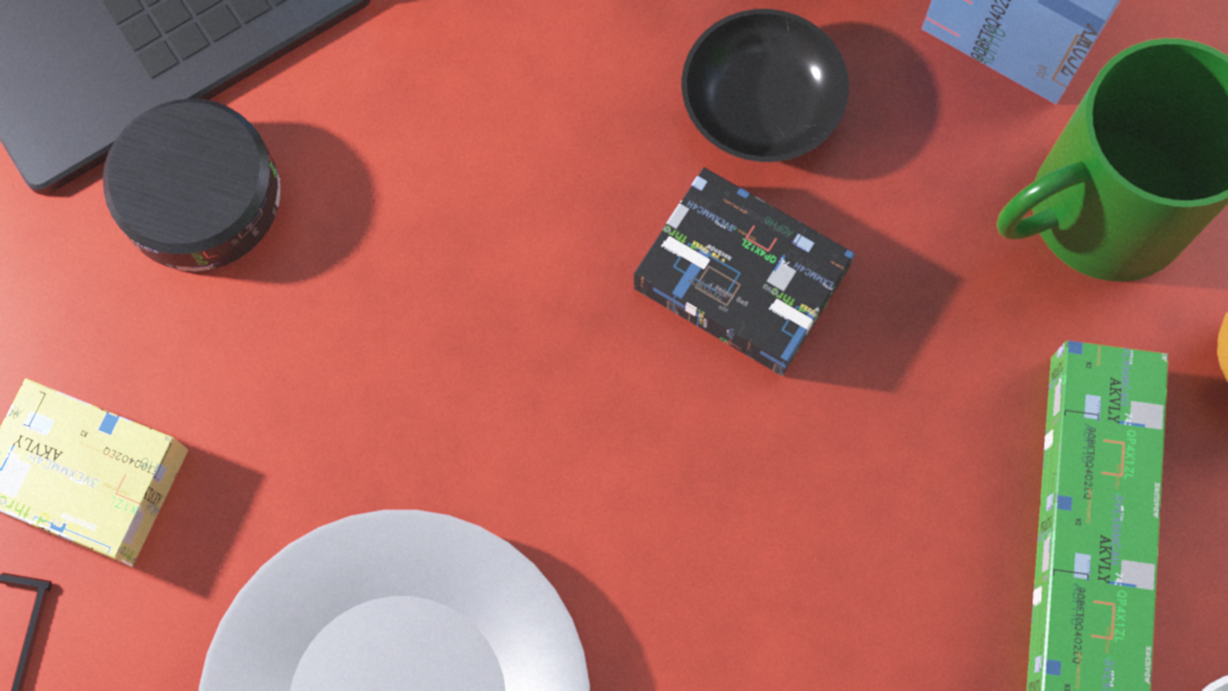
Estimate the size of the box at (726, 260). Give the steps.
Actual size ≈ 9.0 cm
Edges: (665, 224), (819, 315)
Size in pixels = √((819 - 665)² + (315 - 224)²) = 179 px
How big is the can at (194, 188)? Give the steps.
Actual size ≈ 8.9 cm
Edges: (142, 113), (241, 255)
Size in pixels = √((241 - 142)² + (255 - 113)²) = 173 px
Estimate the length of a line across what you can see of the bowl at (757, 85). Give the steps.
Actual size ≈ 8.7 cm
Edges: (681, 85), (848, 85)
Size in pixels = 848 - 681 = 167 px
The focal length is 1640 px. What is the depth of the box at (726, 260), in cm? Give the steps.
Distance from the camera = focal length · actual size / size in pixels = 1640 · 9.0 / 179 = 82.5 cm
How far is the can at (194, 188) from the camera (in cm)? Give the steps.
Distance from the camera = focal length · actual size / size in pixels = 1640 · 8.9 / 173 = 84.4 cm
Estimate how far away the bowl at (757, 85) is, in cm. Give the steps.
Distance from the camera = focal length · actual size / size in pixels = 1640 · 8.7 / 167 = 85.4 cm
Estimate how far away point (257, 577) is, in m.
0.790
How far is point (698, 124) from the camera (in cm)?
84.8
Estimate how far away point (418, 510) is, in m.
0.816
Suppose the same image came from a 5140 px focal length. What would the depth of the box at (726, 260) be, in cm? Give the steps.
Distance from the camera = focal length · actual size / size in pixels = 5140 · 9.0 / 179 = 258.4 cm
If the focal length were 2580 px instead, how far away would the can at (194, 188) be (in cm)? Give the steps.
Distance from the camera = focal length · actual size / size in pixels = 2580 · 8.9 / 173 = 132.7 cm
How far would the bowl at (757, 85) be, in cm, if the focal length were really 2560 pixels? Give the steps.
Distance from the camera = focal length · actual size / size in pixels = 2560 · 8.7 / 167 = 133.4 cm
